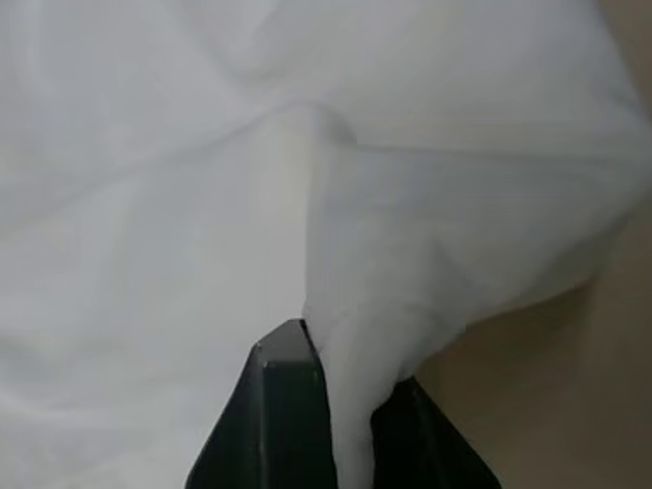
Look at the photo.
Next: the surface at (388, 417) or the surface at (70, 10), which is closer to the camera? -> the surface at (388, 417)
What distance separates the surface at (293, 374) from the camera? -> 6.6 centimeters
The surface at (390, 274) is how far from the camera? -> 7.1 centimeters
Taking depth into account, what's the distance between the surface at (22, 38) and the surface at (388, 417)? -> 17.8 centimeters
